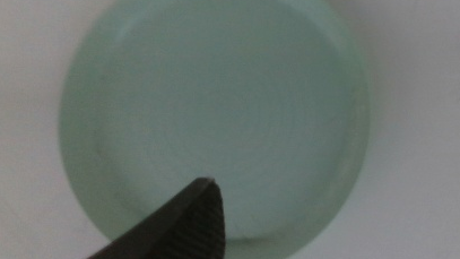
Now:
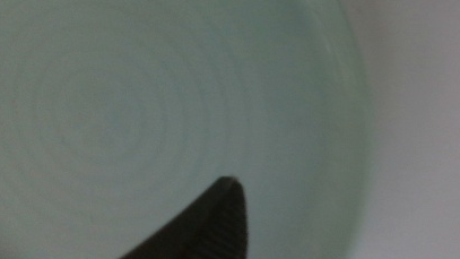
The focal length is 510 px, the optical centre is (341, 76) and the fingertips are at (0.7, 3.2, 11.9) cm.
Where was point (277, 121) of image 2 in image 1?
[321, 117]
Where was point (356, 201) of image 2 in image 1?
[361, 166]
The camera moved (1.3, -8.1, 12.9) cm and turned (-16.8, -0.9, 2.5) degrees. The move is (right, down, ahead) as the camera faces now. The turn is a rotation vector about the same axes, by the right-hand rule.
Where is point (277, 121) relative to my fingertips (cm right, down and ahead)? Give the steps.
Same point in image 1: (321, 117)
Lens distortion: small
Without the rotation = (321, 117) rotated by (16.8, 0.9, -2.5) degrees = (327, -34)
Parallax in y = -34 - 121 = -155 px
Pixels from centre = -34 - 76 = -110 px
Depth = (focal length × move down - pixels from centre × move ahead) / parallax = (510 × (-8.1) - (-110) × 12.9) / (-155) = (-4131 - (-1419)) / (-155) = -2712 / (-155) = 17.5 cm
Right of the camera = (x - centre x) × depth / focal length = (277 - 341) × 17.5 / 510 = -2.2 cm
Down from the camera = (y - centre y) × depth / focal length = (121 - 76) × 17.5 / 510 = 1.5 cm
From the fingertips = (right, down, depth) - fingertips = (-2.2, 1.5, 17.5) - (0.7, 3.2, 11.9) = (-2.9, -1.7, 5.6) cm
Is that point where the fingertips would close? no
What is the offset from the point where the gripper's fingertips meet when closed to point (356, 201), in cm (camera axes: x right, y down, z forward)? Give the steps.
Same point in image 1: (361, 166)
Lens distortion: small
Without the rotation = (361, 166) rotated by (16.8, 0.9, -2.5) degrees = (370, 14)
Parallax in y = 14 - 201 = -187 px
Pixels from centre = 14 - 76 = -62 px
Depth = (focal length × move down - pixels from centre × move ahead) / parallax = (510 × (-8.1) - (-62) × 12.9) / (-187) = (-4131 - (-799.8)) / (-187) = -3331.2 / (-187) = 17.8 cm
Right of the camera = (x - centre x) × depth / focal length = (356 - 341) × 17.8 / 510 = 0.5 cm
Down from the camera = (y - centre y) × depth / focal length = (201 - 76) × 17.8 / 510 = 4.4 cm
From the fingertips = (right, down, depth) - fingertips = (0.5, 4.4, 17.8) - (0.7, 3.2, 11.9) = (-0.2, 1.2, 5.9) cm
Is that point where the fingertips would close? no
